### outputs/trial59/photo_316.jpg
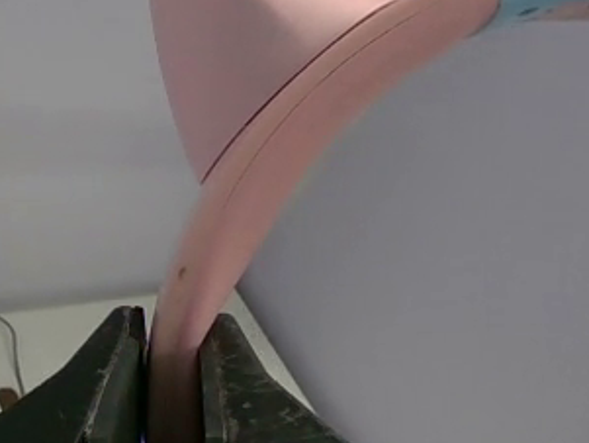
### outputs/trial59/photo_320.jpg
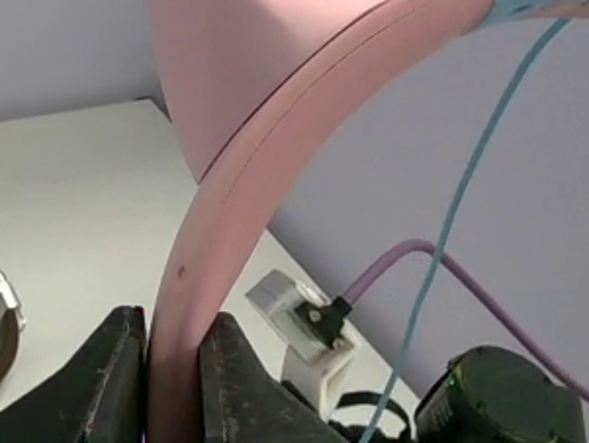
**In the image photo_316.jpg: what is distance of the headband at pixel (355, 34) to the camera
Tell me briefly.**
Approximately 12.4 cm.

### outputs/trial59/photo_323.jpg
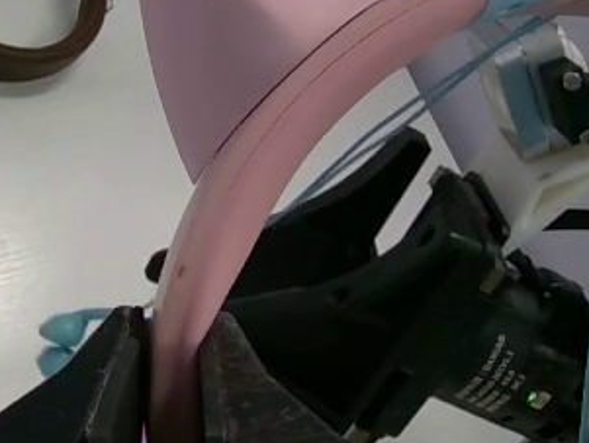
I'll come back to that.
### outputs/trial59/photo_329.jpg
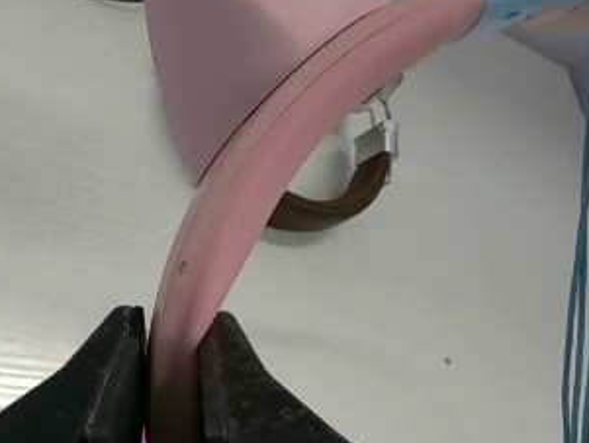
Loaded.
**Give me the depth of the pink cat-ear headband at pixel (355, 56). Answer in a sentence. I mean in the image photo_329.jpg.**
Its depth is about 13.0 cm.

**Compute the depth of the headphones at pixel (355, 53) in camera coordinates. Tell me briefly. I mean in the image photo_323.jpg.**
Close to 12.7 cm.

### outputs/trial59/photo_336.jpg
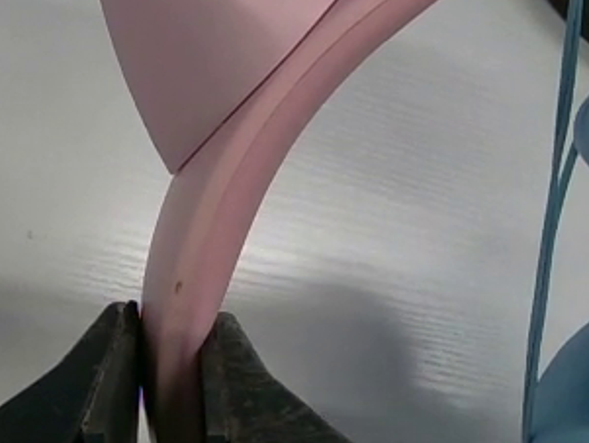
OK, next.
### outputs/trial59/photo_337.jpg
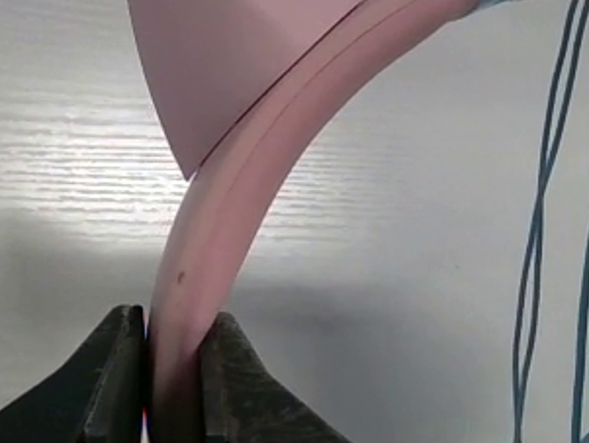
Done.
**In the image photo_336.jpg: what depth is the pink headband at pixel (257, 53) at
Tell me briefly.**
Around 13.3 cm.

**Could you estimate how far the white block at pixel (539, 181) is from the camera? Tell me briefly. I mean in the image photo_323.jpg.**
25.5 cm, roughly.

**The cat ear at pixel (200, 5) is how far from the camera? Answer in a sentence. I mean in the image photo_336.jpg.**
The depth is 13.8 cm.

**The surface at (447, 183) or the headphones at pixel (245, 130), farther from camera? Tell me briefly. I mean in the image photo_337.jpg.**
The surface at (447, 183).

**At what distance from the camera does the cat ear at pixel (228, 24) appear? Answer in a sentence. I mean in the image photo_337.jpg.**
Its depth is about 13.5 cm.

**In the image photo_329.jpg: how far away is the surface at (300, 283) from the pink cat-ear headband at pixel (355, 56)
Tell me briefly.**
Around 34.3 cm, point to point.

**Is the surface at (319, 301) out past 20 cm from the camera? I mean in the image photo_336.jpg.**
yes

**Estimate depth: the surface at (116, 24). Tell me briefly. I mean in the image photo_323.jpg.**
Roughly 57.4 cm.

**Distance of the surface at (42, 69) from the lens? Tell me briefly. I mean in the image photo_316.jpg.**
Maybe 63.0 cm.

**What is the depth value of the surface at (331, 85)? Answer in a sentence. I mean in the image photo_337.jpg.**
The surface at (331, 85) sits about 12.8 cm away.

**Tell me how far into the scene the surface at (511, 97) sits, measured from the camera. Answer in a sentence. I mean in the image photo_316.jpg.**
It's 87.2 cm away.

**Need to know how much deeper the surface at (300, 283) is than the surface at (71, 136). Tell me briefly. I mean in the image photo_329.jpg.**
About 6.7 cm further away.

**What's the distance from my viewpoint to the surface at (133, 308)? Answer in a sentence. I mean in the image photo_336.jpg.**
It's 14.3 cm away.

